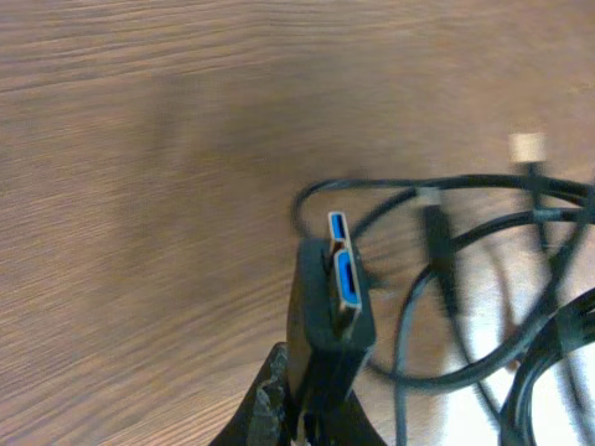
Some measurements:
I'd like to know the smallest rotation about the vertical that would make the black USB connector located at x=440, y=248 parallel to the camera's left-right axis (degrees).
roughly 81°
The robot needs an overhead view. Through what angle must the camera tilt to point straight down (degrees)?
roughly 22°
